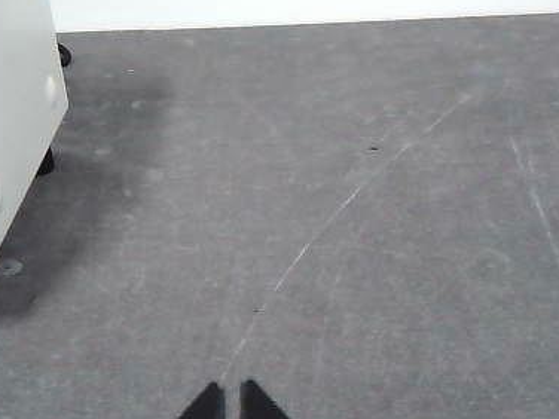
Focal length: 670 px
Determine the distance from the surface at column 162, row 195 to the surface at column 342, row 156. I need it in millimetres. 125 mm
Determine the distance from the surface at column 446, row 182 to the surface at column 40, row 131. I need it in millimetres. 244 mm
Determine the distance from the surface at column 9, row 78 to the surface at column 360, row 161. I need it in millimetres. 224 mm
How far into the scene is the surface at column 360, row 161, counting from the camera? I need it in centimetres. 45 cm
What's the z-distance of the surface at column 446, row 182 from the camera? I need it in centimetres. 42 cm
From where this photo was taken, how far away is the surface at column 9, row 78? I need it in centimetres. 32 cm
